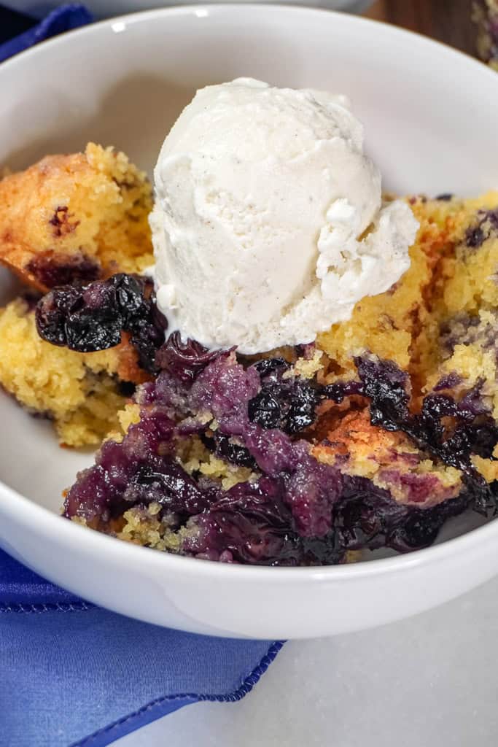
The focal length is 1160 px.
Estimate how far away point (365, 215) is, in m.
0.26
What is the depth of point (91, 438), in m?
0.29
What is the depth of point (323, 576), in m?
0.22
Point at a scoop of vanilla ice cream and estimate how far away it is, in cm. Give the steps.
Location: (270, 217)
Opposite edges: (267, 349), (274, 87)
Apparent size = √((274 − 267)² + (349 − 87)²) = 262 px
True size ≈ 5.8 cm
Depth = focal length × true size ÷ apparent size = 1160 × 5.8 ÷ 262 = 25.7 cm
